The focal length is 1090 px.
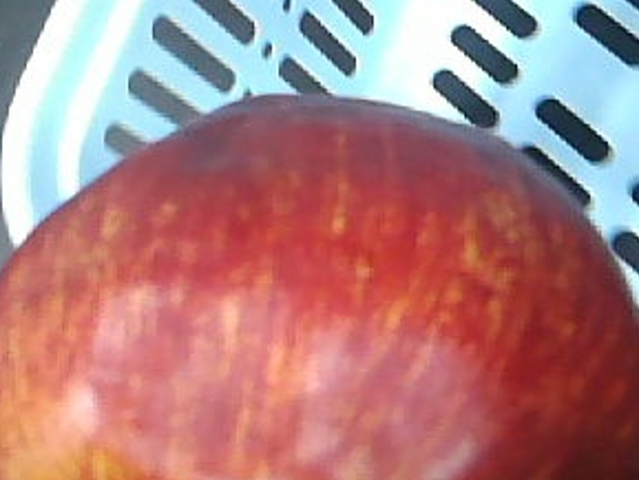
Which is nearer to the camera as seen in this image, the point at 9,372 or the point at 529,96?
the point at 9,372

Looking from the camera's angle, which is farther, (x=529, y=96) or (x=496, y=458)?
(x=529, y=96)

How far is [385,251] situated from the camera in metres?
0.095

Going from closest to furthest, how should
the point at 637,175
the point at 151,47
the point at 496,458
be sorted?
the point at 496,458 < the point at 151,47 < the point at 637,175

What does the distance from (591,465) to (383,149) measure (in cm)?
3.4

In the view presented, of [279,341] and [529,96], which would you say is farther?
[529,96]

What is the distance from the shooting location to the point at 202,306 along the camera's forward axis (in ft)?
0.302

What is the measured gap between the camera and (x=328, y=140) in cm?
10.7

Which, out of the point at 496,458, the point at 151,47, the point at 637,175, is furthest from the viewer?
the point at 637,175

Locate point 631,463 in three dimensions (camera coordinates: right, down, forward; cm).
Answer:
(2.8, 2.0, 10.2)

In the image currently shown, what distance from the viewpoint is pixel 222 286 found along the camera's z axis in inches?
3.65

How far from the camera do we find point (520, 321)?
95 mm

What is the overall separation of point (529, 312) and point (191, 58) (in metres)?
0.220

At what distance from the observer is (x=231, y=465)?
80mm

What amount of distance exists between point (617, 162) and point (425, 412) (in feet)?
1.006

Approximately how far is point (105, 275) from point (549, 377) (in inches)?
1.54

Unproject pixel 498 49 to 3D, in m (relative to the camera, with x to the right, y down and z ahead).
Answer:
(0.065, -0.068, 0.402)

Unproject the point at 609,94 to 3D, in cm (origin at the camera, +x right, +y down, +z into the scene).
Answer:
(10.0, -5.0, 38.6)

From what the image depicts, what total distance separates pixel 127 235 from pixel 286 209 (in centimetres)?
1.4

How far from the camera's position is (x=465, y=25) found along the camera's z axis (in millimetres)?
407

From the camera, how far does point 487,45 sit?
1.325 feet

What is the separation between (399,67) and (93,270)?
32.4cm

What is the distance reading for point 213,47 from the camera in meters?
0.309
